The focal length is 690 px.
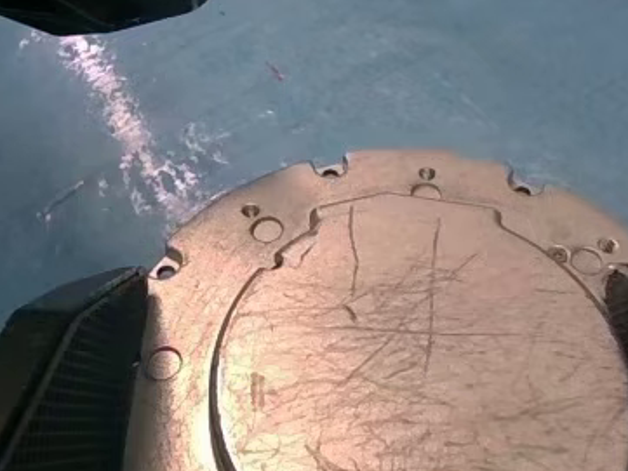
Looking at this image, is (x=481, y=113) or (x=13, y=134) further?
(x=13, y=134)

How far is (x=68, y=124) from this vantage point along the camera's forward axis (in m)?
0.23

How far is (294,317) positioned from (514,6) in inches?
6.60

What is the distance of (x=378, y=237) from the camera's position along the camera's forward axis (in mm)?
101

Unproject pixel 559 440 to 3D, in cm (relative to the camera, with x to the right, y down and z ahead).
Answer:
(2.8, 2.4, 8.0)

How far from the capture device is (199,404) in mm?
89

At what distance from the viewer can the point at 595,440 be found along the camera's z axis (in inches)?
3.15

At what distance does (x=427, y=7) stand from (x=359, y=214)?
0.15m

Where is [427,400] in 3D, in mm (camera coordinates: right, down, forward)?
(14, 20, 83)

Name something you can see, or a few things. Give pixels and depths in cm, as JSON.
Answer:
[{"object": "lid", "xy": [420, 404], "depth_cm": 8.3}]

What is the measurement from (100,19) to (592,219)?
8.4 cm

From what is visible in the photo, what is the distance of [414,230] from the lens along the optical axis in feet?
0.33

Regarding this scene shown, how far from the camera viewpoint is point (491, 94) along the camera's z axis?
0.650 feet

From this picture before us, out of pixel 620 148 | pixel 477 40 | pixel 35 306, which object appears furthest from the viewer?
pixel 477 40

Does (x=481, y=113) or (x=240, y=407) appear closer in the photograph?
(x=240, y=407)

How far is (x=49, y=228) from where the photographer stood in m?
0.20

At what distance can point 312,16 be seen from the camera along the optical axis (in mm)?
238

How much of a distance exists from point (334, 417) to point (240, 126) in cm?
14.3
